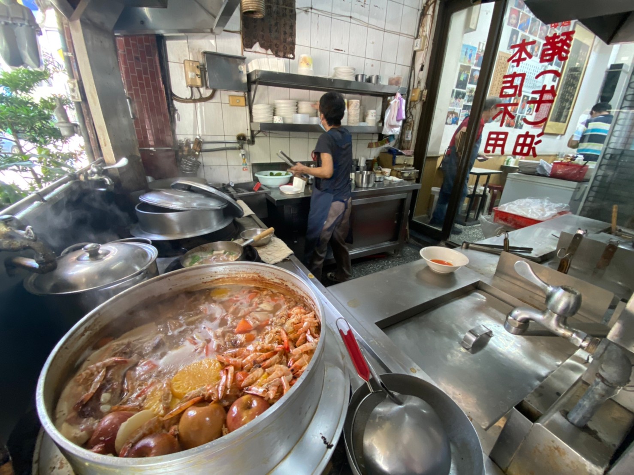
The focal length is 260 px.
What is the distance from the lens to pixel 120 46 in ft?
7.71

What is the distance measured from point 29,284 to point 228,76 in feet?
9.15

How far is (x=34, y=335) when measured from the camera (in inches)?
38.9

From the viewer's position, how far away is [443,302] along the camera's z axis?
1.44 metres

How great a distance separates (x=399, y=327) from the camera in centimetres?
129

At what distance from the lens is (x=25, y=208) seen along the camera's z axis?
3.57ft

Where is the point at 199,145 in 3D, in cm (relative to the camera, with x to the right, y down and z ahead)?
(-132, -104, 297)

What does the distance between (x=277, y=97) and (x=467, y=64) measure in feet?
10.1

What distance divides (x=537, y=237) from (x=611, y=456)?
6.37 feet

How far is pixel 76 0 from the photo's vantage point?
135 cm

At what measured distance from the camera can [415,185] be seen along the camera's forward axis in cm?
373

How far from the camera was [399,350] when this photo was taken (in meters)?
0.98

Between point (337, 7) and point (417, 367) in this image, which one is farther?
point (337, 7)

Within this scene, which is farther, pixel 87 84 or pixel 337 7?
pixel 337 7

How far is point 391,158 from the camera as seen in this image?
4098mm

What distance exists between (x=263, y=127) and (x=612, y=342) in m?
3.09

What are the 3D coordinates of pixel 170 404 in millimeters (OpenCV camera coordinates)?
(-390, 443, 701)

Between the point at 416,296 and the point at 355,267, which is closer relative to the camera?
the point at 416,296

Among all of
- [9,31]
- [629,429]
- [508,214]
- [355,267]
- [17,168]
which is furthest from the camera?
[355,267]

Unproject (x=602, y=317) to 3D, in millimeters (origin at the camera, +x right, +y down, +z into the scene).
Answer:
(1204, 338, 1116)

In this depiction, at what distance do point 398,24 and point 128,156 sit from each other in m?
3.97

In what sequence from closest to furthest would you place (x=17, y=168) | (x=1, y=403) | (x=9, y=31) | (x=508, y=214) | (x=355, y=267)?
1. (x=1, y=403)
2. (x=9, y=31)
3. (x=17, y=168)
4. (x=508, y=214)
5. (x=355, y=267)

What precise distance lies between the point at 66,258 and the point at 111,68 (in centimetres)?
139
